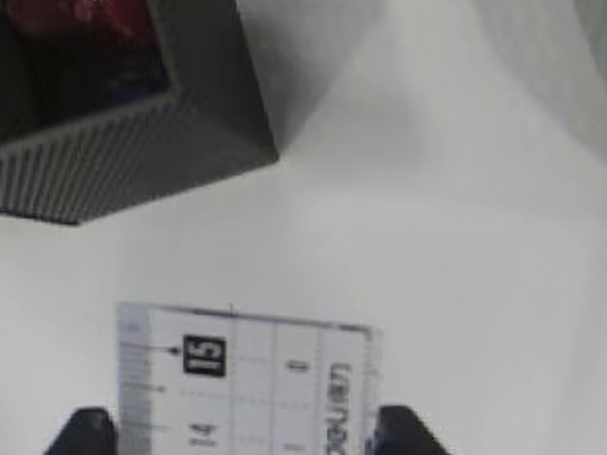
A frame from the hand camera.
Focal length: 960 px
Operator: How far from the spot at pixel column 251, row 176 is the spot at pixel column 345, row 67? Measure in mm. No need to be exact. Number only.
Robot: 43
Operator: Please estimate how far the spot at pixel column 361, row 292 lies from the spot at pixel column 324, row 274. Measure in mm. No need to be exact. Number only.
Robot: 12
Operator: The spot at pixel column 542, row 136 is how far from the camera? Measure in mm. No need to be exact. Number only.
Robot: 278
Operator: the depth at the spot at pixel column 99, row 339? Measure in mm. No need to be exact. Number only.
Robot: 299
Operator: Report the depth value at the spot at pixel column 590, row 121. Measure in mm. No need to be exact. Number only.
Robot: 276
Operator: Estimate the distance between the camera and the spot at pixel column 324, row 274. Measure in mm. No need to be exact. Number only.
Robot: 287
